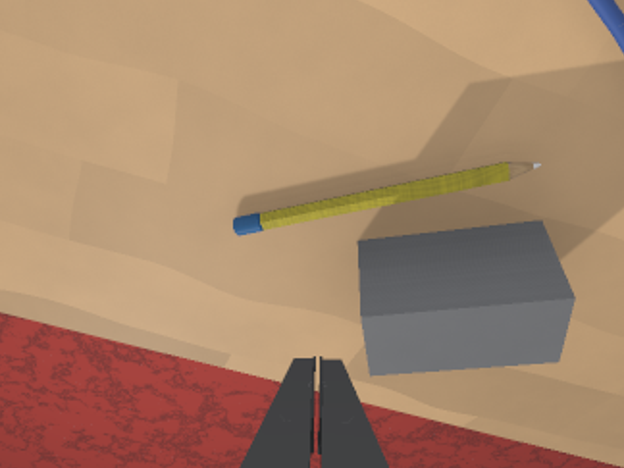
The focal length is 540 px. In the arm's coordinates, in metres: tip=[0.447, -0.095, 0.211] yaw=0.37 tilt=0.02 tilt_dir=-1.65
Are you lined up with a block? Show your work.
Block: pixel (463, 299)
Going straight down, the gripper lands at: (325, 129)
Offset right in the picture ~ 0.060 m
Offset up in the picture ~ -0.050 m
Picture right, in the arm's axes = (cos(yaw), sin(yaw)) = (cos(0.37), sin(0.37)) = (0.932, 0.362)
Picture up, in the arm's axes = (-sin(yaw), cos(yaw)) = (-0.362, 0.932)
Move = offset right * picture right + offset up * picture up = 0.060 * (0.932, 0.362) + (-0.050) * (-0.362, 0.932) = (0.074, -0.025) m
New position = tip + move = (0.447, -0.095) + (0.074, -0.025) = (0.521, -0.120) m
Distance to move = sqrt(0.074**2 + (-0.025)**2) = 0.078 m
Lined up (within 0.02 m)? 0.078 >= 0.02, so no
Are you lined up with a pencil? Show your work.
Pencil: pixel (382, 197)
Going straight down, the gripper lands at: (325, 129)
Offset right in the picture ~ 0.025 m
Offset up in the picture ~ -0.027 m
Picture right, in the arm's axes = (cos(yaw), sin(yaw)) = (cos(0.37), sin(0.37)) = (0.932, 0.362)
Picture up, in the arm's axes = (-sin(yaw), cos(yaw)) = (-0.362, 0.932)
Move = offset right * picture right + offset up * picture up = 0.025 * (0.932, 0.362) + (-0.027) * (-0.362, 0.932) = (0.033, -0.016) m
New position = tip + move = (0.447, -0.095) + (0.033, -0.016) = (0.480, -0.111) m
Distance to move = sqrt(0.033**2 + (-0.016)**2) = 0.037 m
Lined up (within 0.02 m)? 0.037 >= 0.02, so no
